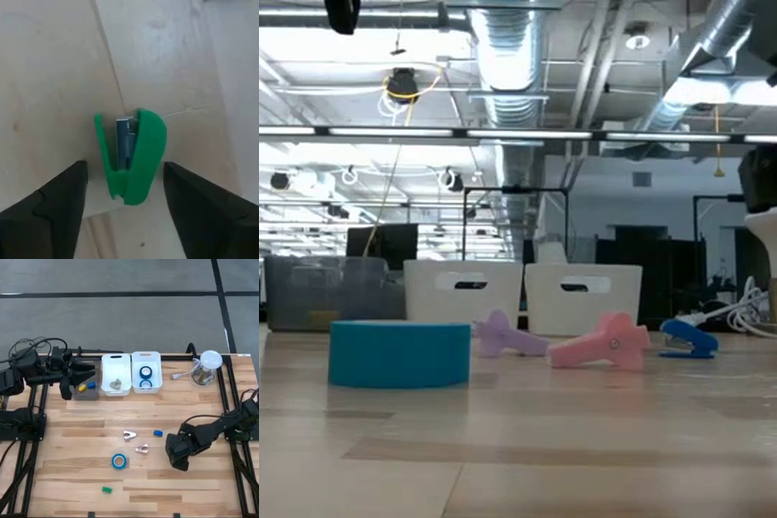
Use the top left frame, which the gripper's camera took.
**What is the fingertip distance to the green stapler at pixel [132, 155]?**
1.9 centimetres

